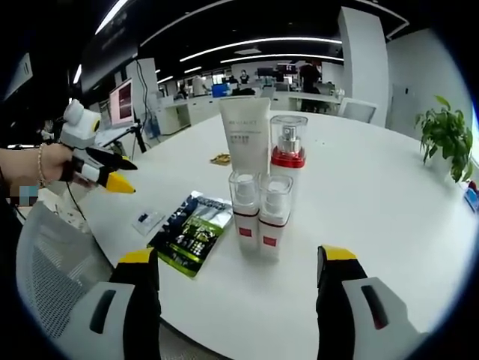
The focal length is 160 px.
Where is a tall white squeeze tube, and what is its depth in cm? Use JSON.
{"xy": [243, 114], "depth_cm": 16.5}
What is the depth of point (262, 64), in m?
4.304
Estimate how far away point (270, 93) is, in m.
1.908
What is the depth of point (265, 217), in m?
0.148
